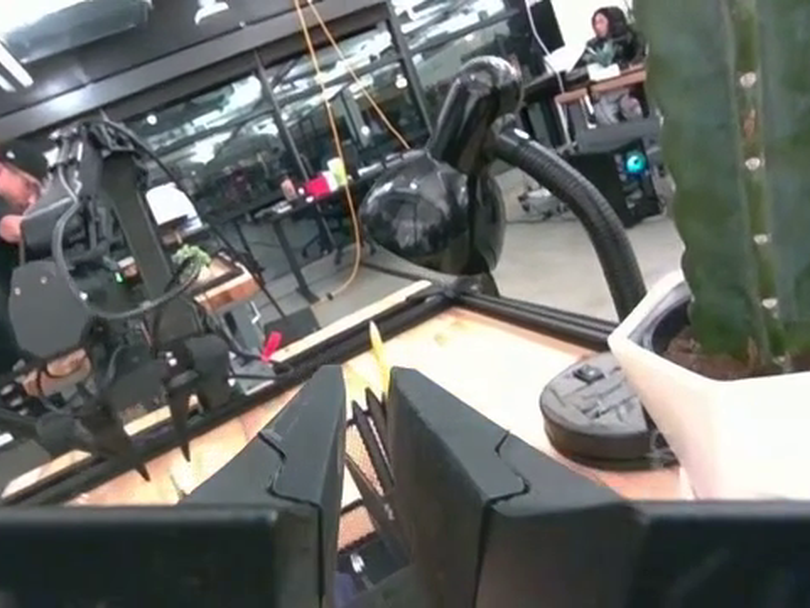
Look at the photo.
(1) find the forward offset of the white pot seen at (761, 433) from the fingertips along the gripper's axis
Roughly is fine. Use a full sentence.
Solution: Along the gripper's pointing direction, the white pot seen at (761, 433) lies ahead of the fingertips by 9 cm.
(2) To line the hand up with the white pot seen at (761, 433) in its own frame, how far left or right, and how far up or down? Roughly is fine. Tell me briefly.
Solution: Go 16 cm to the right and 7 cm down.
